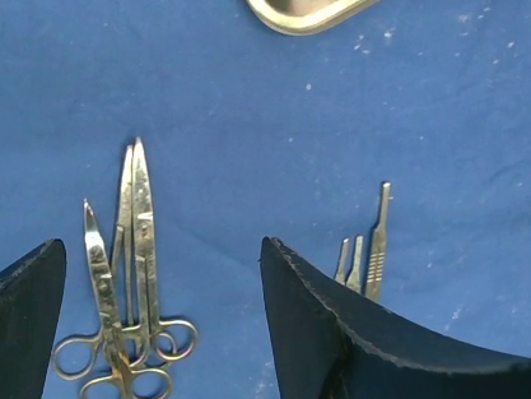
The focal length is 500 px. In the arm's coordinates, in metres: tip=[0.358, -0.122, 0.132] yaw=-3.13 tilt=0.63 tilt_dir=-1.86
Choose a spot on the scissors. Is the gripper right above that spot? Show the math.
Scissors: pixel (122, 375)
Where the gripper would land: (127, 160)
Offset right in the image ≈ -0.004 m
Offset up in the image ≈ -0.128 m
Image right, in the arm's axes = (cos(yaw), sin(yaw)) = (cos(-3.13), sin(-3.13)) = (-1.000, -0.012)
Image up, in the arm's axes = (-sin(yaw), cos(yaw)) = (0.012, -1.000)
Move = offset right * image right + offset up * image up = -0.004 * (-1.000, -0.012) + (-0.128) * (0.012, -1.000) = (0.002, 0.128) m
New position = tip + move = (0.358, -0.122) + (0.002, 0.128) = (0.360, 0.006) m
Distance to move = sqrt(0.002^2 + 0.128^2) = 0.128 m
Lined up (within 0.02 m)? 0.128 >= 0.02, so no
